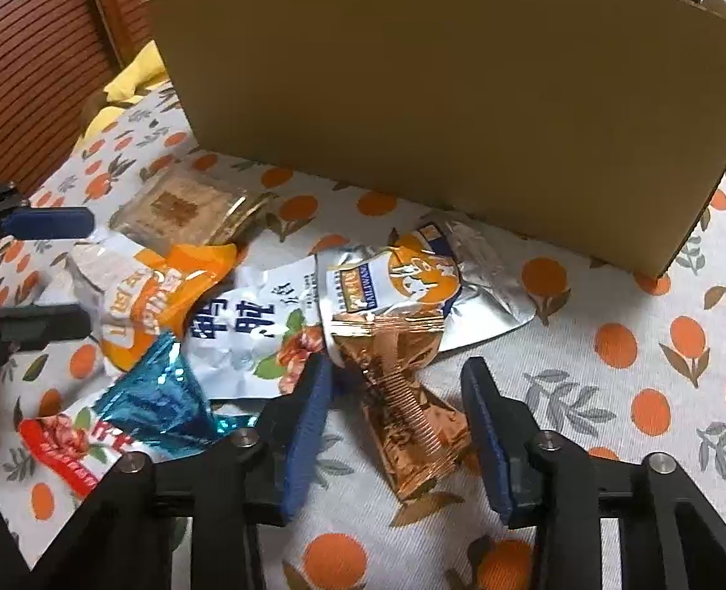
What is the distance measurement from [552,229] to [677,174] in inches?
2.58

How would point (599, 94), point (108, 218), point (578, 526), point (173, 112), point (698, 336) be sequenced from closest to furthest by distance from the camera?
point (578, 526) < point (599, 94) < point (698, 336) < point (108, 218) < point (173, 112)

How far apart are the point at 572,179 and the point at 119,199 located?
0.291 m

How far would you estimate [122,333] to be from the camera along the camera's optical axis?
0.145 metres

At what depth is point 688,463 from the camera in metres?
0.100

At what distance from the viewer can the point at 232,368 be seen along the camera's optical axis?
14.0cm

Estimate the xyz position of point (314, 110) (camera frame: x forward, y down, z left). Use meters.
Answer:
(0.174, -0.089, 0.025)

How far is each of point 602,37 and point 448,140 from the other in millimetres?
79

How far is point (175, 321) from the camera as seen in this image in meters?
0.138

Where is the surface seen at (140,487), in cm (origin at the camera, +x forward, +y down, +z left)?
(6.4, 4.0, 4.7)

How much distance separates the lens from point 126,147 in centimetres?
29.7

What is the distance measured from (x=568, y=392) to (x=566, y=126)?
98 millimetres

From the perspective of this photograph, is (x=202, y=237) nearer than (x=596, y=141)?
No

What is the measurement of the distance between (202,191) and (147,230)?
0.127 ft

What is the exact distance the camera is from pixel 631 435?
11.3cm

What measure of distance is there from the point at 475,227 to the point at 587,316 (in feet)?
0.224

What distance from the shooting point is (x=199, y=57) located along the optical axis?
0.585 ft

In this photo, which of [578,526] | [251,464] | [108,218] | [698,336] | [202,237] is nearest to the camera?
[578,526]

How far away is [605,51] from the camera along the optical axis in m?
0.084

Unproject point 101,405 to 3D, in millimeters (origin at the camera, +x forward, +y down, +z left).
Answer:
(94, 34, 78)

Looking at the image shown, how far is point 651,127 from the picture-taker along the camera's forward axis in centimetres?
9.4

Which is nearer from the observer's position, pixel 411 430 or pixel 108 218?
pixel 411 430

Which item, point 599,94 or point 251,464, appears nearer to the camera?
point 251,464
